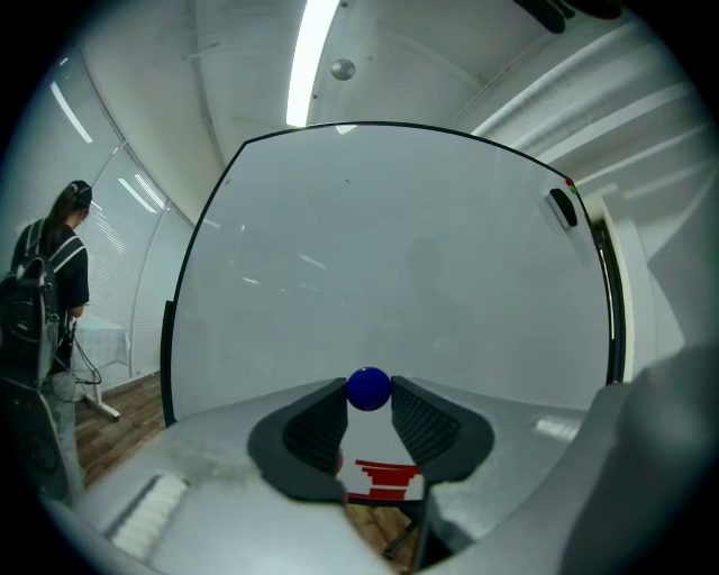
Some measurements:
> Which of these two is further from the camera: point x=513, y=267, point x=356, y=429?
Point x=513, y=267
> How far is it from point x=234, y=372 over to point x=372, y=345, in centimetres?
26.6 cm
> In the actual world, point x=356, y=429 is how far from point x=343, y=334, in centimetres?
15.7 cm
